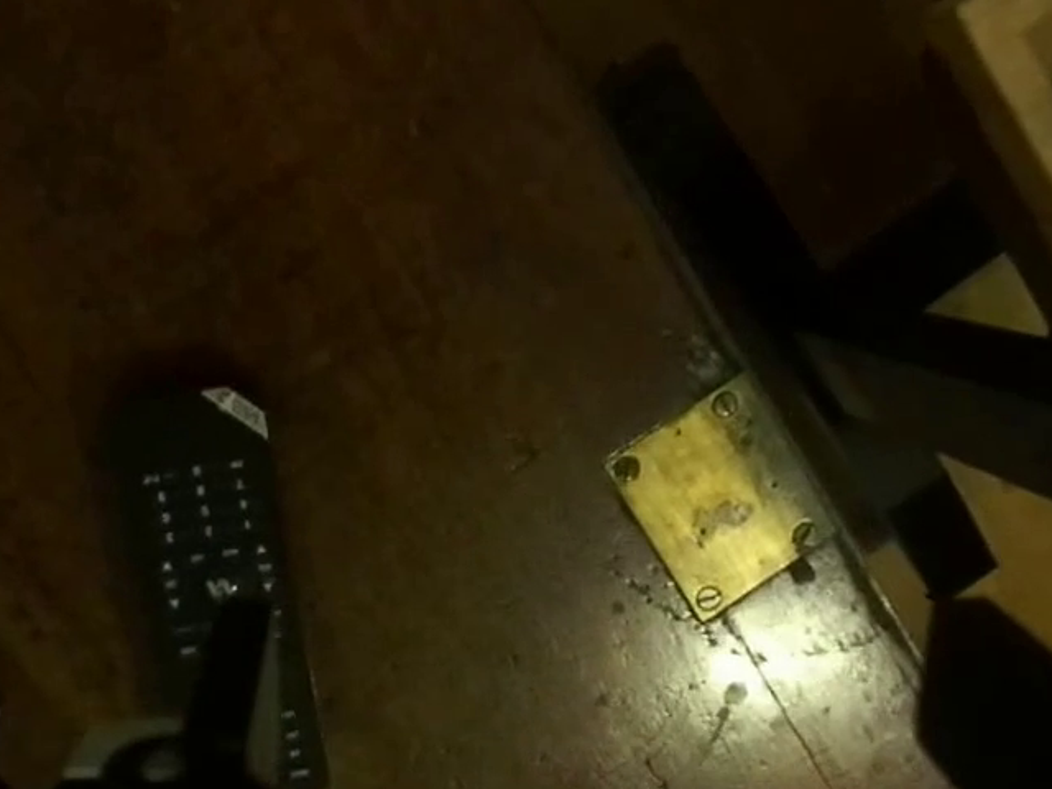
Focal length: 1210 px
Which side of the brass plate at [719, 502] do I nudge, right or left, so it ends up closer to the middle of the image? right
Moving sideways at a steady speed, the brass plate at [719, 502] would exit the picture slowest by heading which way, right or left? left
